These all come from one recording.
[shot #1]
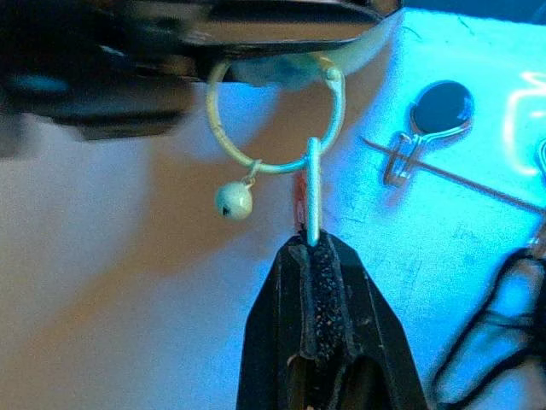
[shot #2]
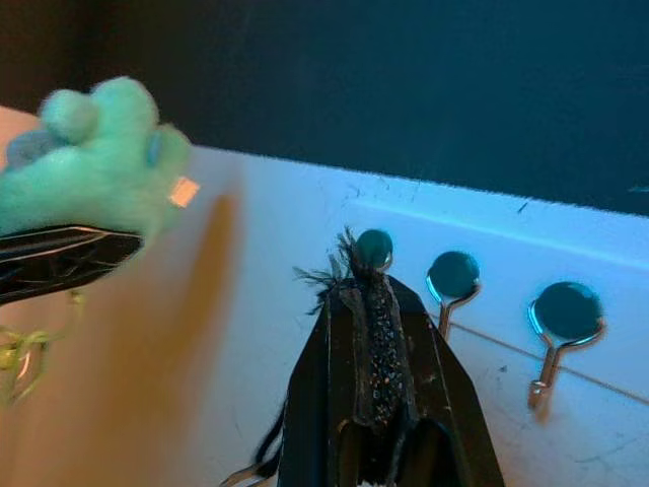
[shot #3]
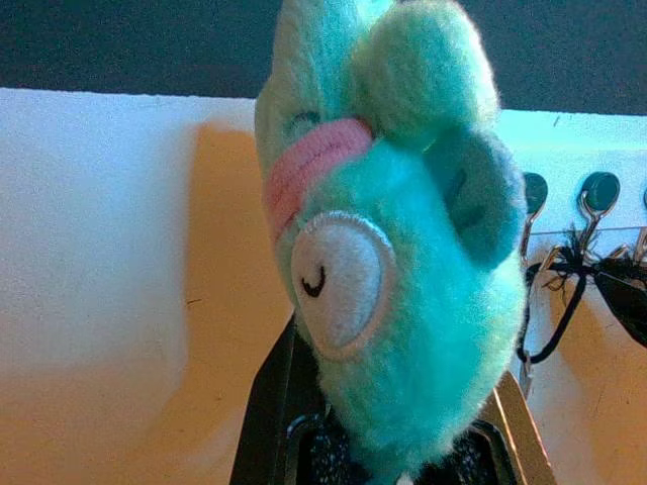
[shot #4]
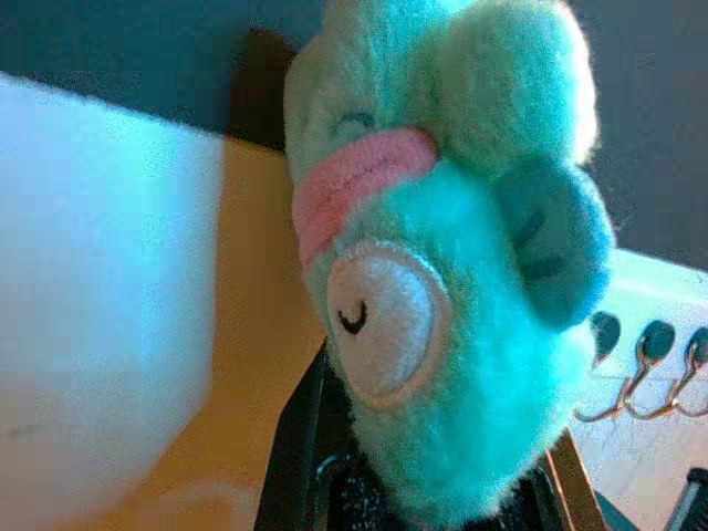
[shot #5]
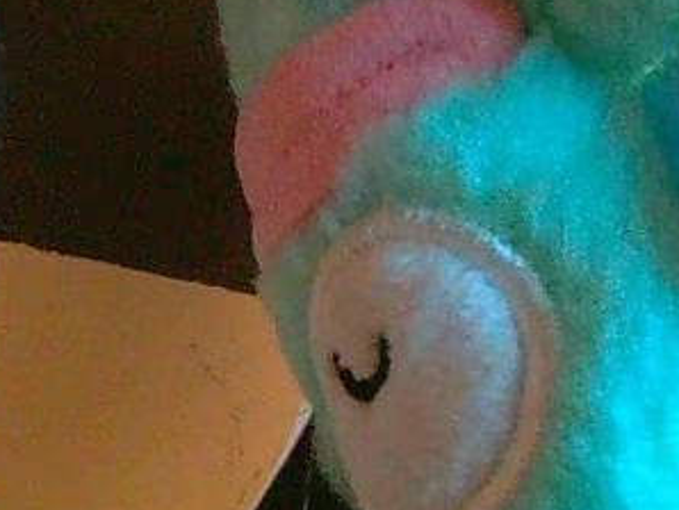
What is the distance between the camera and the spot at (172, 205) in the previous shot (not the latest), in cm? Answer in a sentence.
The picture puts the spot at (172, 205) in the previous shot (not the latest) at a depth of 8.9cm.

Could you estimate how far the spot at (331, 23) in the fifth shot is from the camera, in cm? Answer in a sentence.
The z-distance from the camera to the spot at (331, 23) in the fifth shot is 6.7cm.

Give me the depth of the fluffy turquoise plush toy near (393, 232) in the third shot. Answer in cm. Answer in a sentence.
Judging by eye, the fluffy turquoise plush toy near (393, 232) in the third shot is 5.9cm from the camera.

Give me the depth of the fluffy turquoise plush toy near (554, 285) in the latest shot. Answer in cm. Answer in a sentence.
The fluffy turquoise plush toy near (554, 285) in the latest shot has a depth from the camera of 5.5cm.

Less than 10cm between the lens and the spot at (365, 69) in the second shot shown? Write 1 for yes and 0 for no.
0

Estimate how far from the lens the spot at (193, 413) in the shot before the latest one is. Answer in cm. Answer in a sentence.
The camera is separated from the spot at (193, 413) in the shot before the latest one by 9.9cm.

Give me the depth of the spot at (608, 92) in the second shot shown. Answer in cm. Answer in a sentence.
The spot at (608, 92) in the second shot shown appears at a camera distance of 13.2cm.

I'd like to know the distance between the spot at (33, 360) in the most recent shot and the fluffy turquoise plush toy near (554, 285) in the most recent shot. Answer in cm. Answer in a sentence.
Measured in 3D, the distance from the spot at (33, 360) in the most recent shot to the fluffy turquoise plush toy near (554, 285) in the most recent shot is 7.3cm.

